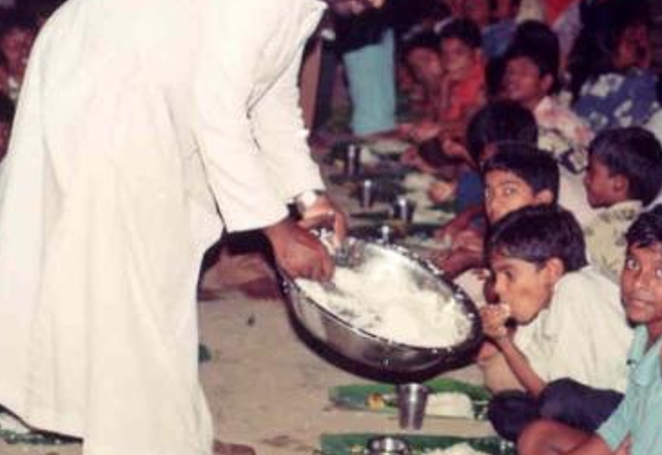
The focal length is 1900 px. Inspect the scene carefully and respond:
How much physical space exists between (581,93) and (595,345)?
4466 mm

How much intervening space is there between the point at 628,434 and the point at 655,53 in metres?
10.5

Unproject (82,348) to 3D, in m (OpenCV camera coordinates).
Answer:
(-0.70, 0.34, 5.43)

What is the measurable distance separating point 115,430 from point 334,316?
0.71 m

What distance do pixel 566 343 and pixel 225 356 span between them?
160cm

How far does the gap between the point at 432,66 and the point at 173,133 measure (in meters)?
5.72

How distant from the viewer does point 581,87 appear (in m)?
10.6

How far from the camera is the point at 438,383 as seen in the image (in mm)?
6767

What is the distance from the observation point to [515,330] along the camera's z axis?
6.14 meters

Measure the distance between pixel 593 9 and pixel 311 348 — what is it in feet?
14.3

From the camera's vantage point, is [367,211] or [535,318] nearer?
[535,318]

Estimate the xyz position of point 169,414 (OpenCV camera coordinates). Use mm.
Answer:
(-458, 531, 5434)

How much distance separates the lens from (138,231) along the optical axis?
536cm

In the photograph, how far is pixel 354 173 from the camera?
10082 mm

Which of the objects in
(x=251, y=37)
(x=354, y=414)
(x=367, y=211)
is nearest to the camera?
(x=251, y=37)

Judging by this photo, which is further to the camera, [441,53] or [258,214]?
[441,53]

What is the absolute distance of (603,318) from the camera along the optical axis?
5933mm

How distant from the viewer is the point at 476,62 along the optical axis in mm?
10600

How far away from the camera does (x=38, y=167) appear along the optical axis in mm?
5447

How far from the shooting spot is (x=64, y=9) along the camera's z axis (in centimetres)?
544

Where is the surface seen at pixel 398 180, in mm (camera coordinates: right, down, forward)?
(351, -247, 9946)

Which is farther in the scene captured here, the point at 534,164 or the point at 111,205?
the point at 534,164

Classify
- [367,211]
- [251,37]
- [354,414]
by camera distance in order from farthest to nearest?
[367,211]
[354,414]
[251,37]
